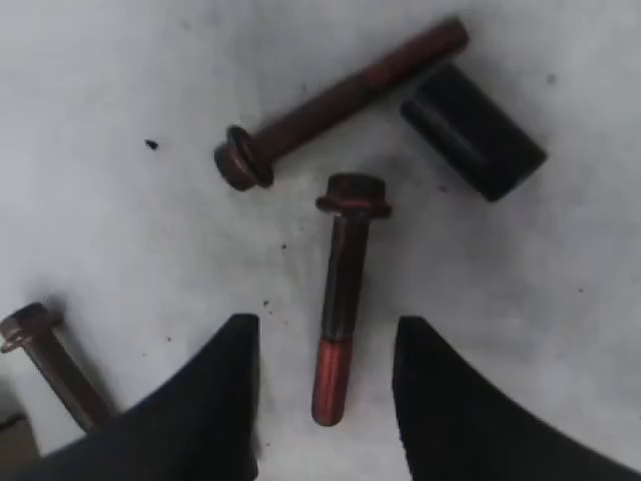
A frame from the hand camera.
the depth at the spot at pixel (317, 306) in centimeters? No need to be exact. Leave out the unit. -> 15
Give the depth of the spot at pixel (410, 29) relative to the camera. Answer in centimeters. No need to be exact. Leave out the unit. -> 14
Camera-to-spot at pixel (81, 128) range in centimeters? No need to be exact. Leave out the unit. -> 17
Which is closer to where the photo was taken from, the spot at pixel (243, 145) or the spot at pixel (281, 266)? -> spot at pixel (243, 145)
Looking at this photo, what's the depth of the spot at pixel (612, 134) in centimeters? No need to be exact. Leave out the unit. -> 13
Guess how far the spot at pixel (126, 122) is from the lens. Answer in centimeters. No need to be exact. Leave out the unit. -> 17
